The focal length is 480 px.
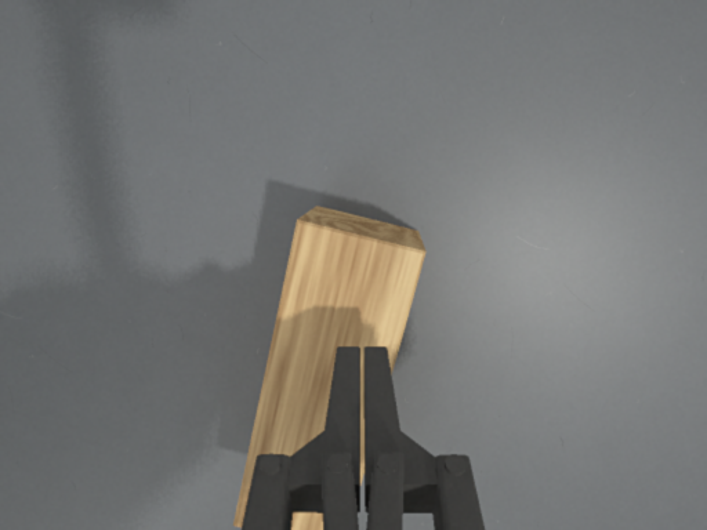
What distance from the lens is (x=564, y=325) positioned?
20.3 centimetres

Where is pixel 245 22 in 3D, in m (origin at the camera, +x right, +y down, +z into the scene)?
(-0.042, -0.094, 0.186)

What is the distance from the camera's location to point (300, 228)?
0.514ft

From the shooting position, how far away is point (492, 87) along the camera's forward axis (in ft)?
0.605

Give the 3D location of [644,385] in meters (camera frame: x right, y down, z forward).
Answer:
(0.125, 0.052, 0.207)

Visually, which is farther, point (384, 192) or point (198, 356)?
point (198, 356)

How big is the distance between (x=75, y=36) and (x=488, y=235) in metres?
0.184

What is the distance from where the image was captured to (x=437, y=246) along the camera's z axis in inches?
7.87

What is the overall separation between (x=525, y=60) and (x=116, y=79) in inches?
6.34

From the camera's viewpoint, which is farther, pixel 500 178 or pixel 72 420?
pixel 72 420

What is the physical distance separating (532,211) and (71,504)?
0.262m

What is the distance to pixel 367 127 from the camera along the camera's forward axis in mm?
191

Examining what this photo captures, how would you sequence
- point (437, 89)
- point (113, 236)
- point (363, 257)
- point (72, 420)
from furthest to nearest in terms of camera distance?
point (72, 420), point (113, 236), point (437, 89), point (363, 257)

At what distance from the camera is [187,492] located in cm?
23.6

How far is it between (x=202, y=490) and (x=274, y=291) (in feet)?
0.359

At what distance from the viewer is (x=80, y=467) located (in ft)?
0.780

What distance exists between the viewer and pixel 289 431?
0.174 meters
